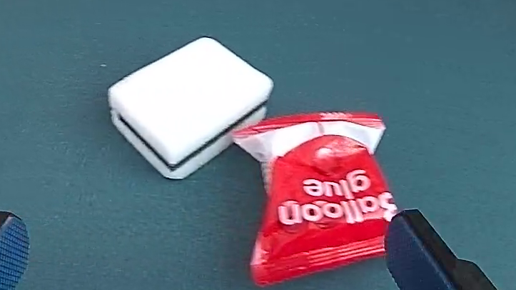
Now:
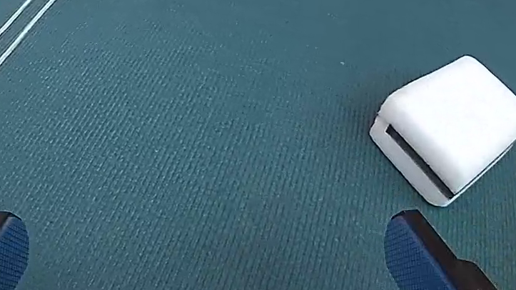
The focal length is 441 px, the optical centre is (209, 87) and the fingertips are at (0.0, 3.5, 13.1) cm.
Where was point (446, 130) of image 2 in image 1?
[160, 110]
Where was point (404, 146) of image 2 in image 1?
[131, 129]
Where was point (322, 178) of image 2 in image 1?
[70, 167]
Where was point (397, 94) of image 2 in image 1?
[118, 85]
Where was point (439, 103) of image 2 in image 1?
[160, 87]
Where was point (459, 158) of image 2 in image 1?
[174, 135]
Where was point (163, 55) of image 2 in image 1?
out of view
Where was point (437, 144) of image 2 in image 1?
[149, 124]
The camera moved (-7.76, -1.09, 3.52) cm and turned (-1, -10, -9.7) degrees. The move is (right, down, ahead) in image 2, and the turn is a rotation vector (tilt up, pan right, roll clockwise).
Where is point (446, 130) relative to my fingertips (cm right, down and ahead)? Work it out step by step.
Same point in image 1: (160, 110)
Lens distortion: too large to triangulate
Depth: about 14.5 cm
Right of the camera: about 8.7 cm
Down from the camera: about 1.6 cm
Offset = (right, down, depth) - fingertips = (8.7, 1.6, 14.5) - (0.0, 3.5, 13.1) = (8.7, -1.9, 1.4) cm
Would the fingertips close on that exact spot? no
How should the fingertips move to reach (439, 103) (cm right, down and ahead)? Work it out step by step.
Same point in image 1: (160, 87)
Lens distortion: too large to triangulate
Depth: about 15.4 cm
Right of the camera: about 8.9 cm
Down from the camera: about 0.6 cm
Offset = (right, down, depth) - fingertips = (8.9, 0.6, 15.4) - (0.0, 3.5, 13.1) = (8.9, -2.9, 2.3) cm
Would the fingertips close on that exact spot? no
